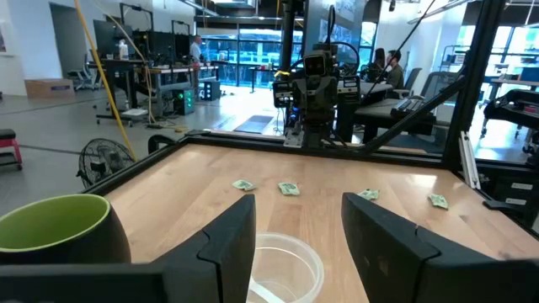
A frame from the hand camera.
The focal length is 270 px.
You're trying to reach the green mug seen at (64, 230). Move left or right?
left
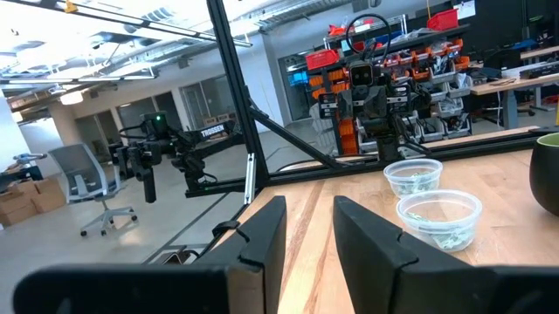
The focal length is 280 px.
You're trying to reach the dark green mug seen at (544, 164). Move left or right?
right
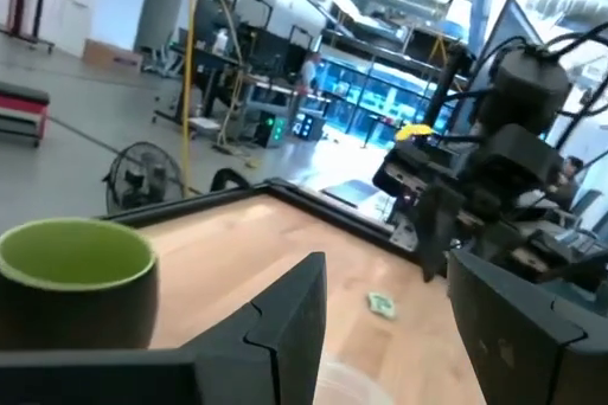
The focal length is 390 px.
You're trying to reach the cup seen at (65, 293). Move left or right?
left
